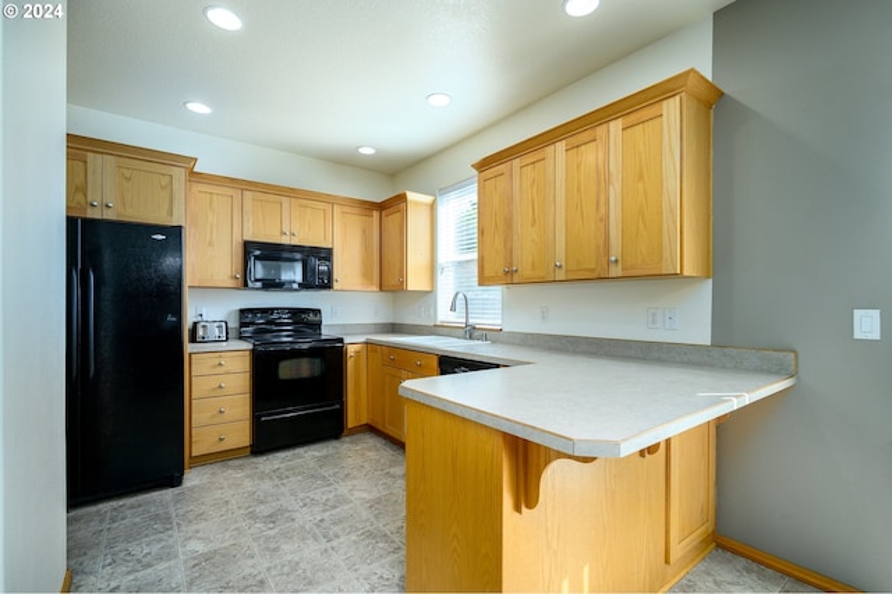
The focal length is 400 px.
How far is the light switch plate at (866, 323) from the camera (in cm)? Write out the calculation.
Edges: (866, 309), (866, 340)
Physical span ≈ 12.4 cm
Span in pixels = 340 - 309 = 31 px
Distance = focal length × physical span / span in pixels = 400 × 12.4 / 31 = 160.0 cm
